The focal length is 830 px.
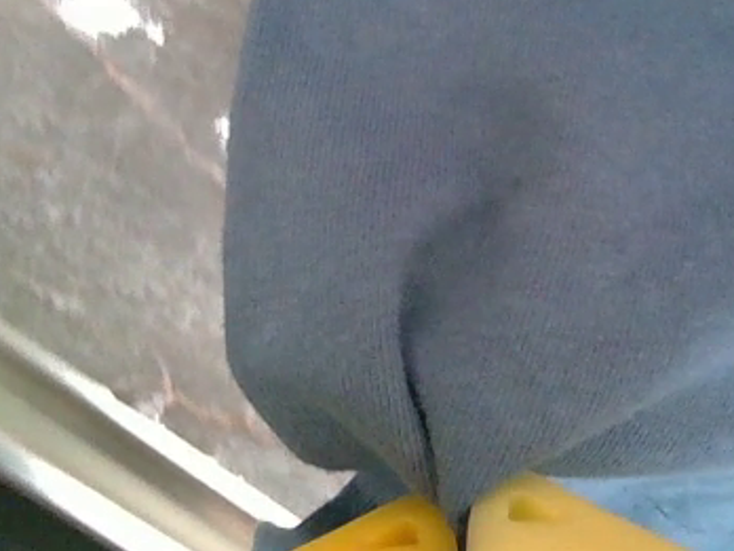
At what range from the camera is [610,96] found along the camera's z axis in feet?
0.401

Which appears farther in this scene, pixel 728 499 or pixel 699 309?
pixel 728 499

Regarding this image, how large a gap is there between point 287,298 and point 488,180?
3.5 cm

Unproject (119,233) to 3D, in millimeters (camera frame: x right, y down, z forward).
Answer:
(-42, -7, 145)

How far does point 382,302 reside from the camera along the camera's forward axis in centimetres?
12.4

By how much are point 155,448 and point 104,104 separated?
0.223 feet

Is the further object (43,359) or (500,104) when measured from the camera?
(43,359)

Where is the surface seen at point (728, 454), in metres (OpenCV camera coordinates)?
(0.059, 0.029, 0.131)

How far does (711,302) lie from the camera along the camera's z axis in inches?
4.98

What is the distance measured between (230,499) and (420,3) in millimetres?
105

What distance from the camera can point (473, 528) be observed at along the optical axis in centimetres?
8.0

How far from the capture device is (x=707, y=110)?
122mm

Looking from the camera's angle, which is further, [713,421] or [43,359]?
[43,359]

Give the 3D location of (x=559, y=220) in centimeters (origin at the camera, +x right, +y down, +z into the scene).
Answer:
(3.0, -0.9, 12.8)

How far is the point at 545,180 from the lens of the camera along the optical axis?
0.127m

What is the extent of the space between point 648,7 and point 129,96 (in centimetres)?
8.1

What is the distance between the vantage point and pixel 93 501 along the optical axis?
0.174m

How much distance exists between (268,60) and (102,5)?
0.090ft

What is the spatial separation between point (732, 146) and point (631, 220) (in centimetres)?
1.9

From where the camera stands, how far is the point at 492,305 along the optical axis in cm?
12.5

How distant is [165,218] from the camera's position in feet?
0.470
